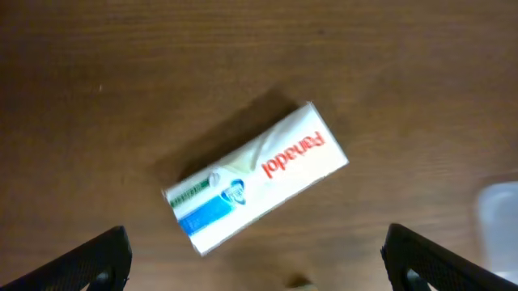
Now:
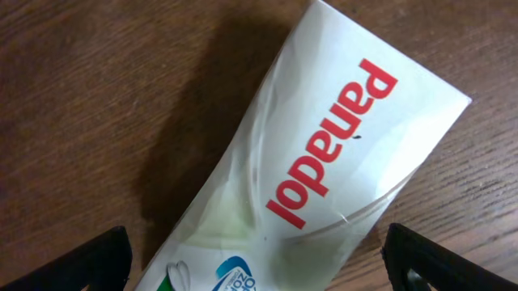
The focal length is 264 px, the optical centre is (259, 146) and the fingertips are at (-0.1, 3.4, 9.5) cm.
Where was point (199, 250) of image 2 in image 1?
[227, 171]
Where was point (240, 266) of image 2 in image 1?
[240, 183]
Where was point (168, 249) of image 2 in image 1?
[214, 168]
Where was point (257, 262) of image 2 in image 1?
[248, 184]
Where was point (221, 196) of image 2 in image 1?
[246, 154]
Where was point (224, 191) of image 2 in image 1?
[248, 153]
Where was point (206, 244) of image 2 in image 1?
[231, 170]
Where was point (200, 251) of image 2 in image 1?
[227, 172]
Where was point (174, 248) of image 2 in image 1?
[216, 167]
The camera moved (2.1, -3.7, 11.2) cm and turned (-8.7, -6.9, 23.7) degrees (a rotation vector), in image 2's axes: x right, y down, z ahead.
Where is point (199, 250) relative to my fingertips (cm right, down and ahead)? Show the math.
Same point in image 1: (227, 171)
Lens distortion: small
With the camera's turn undone = (227, 171) rotated by (8.7, 6.9, -23.7) degrees = (263, 136)
Parallax in y = 136 - 250 = -114 px
Pixels from centre = 136 - 146 = -10 px
Depth = (focal length * move down - pixels from centre * move ahead) / parallax = (264 * (-3.7) - (-10) * 11.2) / (-114) = (-976.8 - (-112)) / (-114) = -864.8 / (-114) = 7.6 cm
Right of the camera = (x - centre x) * depth / focal length = (199 - 259) * 7.6 / 264 = -1.7 cm
Down from the camera = (y - centre y) * depth / focal length = (250 - 146) * 7.6 / 264 = 3.0 cm
Offset = (right, down, depth) - fingertips = (-1.7, 3.0, 7.6) - (-0.1, 3.4, 9.5) = (-1.6, -0.4, -1.9) cm
Would closing now pinch that exact spot? maybe
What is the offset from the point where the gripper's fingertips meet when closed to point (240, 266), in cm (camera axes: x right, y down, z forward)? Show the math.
Same point in image 1: (240, 183)
Lens distortion: small
With the camera's turn undone = (240, 183) rotated by (8.7, 6.9, -23.7) degrees = (279, 142)
Parallax in y = 142 - 266 = -124 px
Pixels from centre = 142 - 146 = -4 px
Depth = (focal length * move down - pixels from centre * move ahead) / parallax = (264 * (-3.7) - (-4) * 11.2) / (-124) = (-976.8 - (-44.8)) / (-124) = -932 / (-124) = 7.5 cm
Right of the camera = (x - centre x) * depth / focal length = (240 - 259) * 7.5 / 264 = -0.5 cm
Down from the camera = (y - centre y) * depth / focal length = (266 - 146) * 7.5 / 264 = 3.4 cm
Offset = (right, down, depth) - fingertips = (-0.5, 3.4, 7.5) - (-0.1, 3.4, 9.5) = (-0.4, 0.0, -2.0) cm
Would closing now pinch that exact spot? yes
